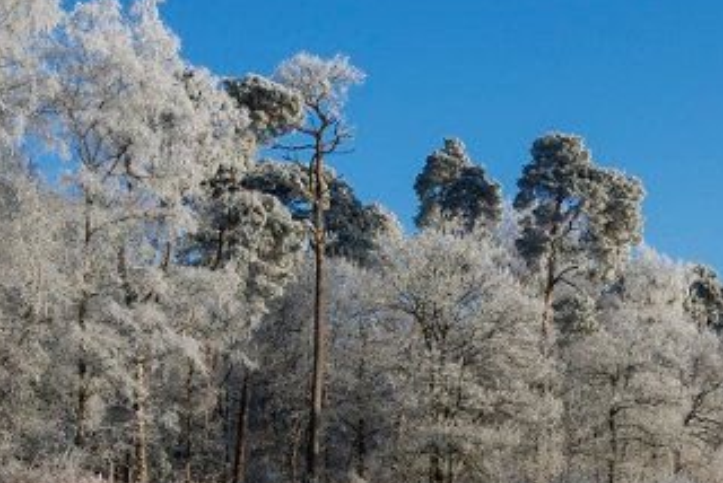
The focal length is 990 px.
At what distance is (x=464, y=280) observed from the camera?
34.1 meters

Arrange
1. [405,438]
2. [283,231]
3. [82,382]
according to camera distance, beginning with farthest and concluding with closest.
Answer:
[283,231], [405,438], [82,382]

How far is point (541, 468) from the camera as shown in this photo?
34.0 m

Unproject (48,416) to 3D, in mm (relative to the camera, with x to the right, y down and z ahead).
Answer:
(-7370, 4212, 24805)

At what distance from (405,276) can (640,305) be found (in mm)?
11987

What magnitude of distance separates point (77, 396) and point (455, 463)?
1493 centimetres

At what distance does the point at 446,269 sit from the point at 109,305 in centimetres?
1448

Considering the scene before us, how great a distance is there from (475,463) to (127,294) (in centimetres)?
1515

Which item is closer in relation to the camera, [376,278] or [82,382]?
[82,382]

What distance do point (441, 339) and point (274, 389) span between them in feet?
27.2

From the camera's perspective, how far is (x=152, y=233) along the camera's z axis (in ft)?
77.4

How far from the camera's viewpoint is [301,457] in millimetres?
38996

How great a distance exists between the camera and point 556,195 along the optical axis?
1542 inches

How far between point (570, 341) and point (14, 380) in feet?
72.6

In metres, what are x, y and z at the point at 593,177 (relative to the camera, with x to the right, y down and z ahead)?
(9.52, -2.61, 39.83)

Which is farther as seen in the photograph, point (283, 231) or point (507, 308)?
point (283, 231)

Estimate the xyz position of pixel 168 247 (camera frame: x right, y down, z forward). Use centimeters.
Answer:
(-456, 16, 2471)

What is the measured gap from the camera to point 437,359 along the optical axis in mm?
33820

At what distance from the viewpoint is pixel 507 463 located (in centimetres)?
3416

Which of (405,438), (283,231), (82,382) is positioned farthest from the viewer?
(283,231)

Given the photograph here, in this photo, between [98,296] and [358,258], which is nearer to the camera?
[98,296]

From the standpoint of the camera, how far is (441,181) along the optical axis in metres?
47.2

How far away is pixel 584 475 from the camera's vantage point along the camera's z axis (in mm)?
34564
